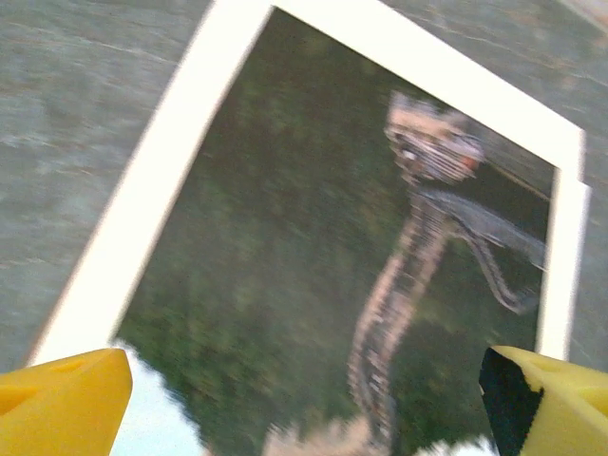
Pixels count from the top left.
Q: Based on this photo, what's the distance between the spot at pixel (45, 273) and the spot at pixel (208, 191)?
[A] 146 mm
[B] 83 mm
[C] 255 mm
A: B
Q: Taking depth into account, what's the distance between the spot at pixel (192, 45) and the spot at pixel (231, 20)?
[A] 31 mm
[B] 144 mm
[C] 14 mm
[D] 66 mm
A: A
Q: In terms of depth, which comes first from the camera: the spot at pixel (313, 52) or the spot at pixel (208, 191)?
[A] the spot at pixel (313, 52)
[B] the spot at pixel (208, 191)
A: B
